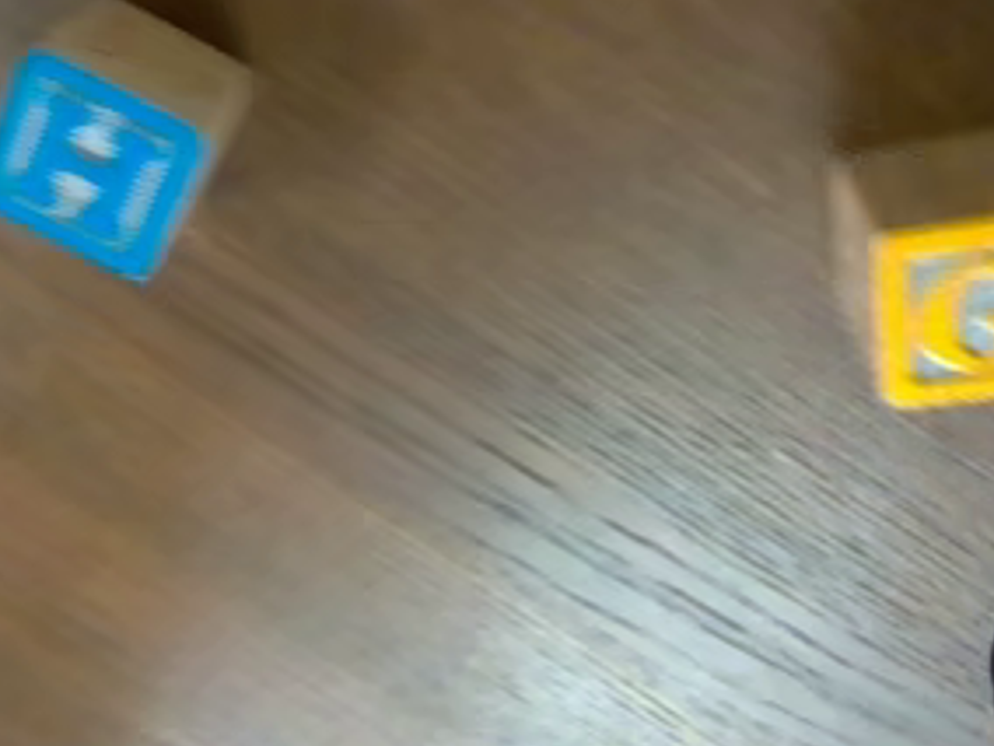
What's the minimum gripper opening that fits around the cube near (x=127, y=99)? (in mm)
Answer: about 32 mm
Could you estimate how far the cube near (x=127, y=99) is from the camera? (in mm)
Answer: about 168 mm
